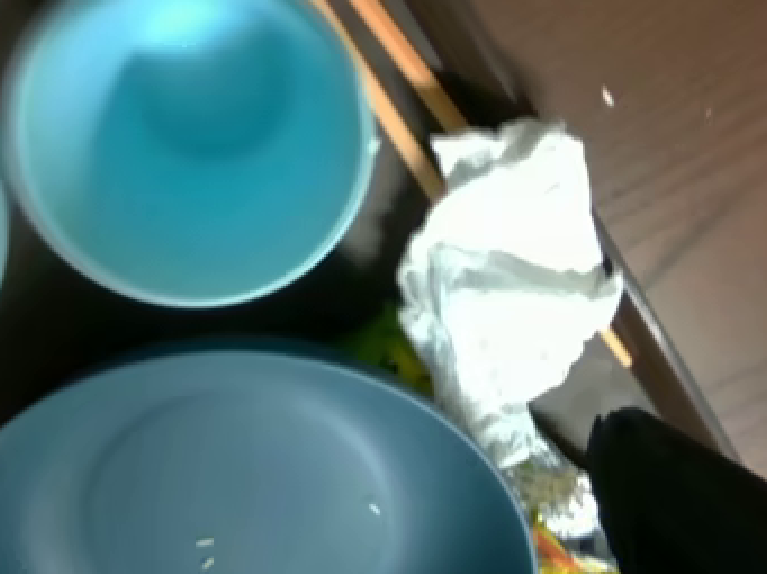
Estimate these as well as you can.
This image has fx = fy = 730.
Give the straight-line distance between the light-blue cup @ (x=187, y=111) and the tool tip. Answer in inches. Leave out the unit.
5.9
